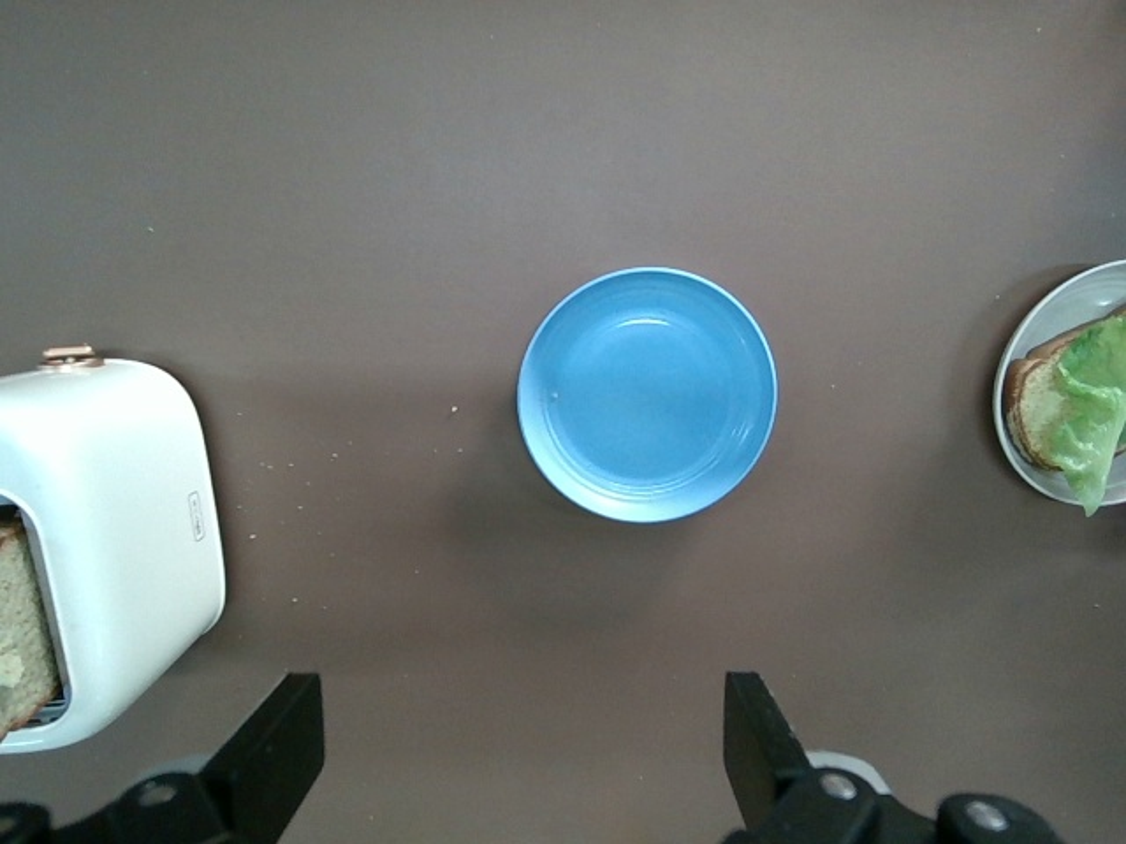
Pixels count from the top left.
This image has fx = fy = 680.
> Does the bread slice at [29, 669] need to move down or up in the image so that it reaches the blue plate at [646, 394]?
up
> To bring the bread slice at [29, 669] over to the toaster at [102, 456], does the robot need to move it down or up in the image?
up
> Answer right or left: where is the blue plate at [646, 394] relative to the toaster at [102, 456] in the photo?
right
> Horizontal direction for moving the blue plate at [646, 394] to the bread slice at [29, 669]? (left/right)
left
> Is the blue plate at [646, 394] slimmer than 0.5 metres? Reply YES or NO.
YES
